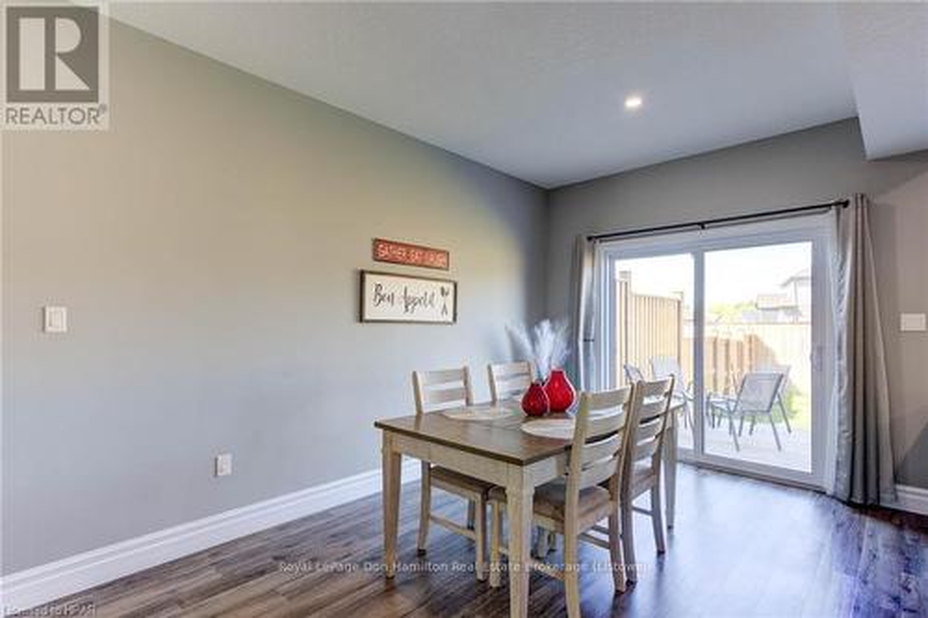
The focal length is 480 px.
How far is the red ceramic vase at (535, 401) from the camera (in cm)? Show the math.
Endpoints: (535, 381), (535, 417)
Actual size ≈ 18.5 cm
Size in the image = 417 − 381 = 36 px
Depth = focal length × actual size ÷ size in the image = 480 × 18.5 ÷ 36 = 246.7 cm
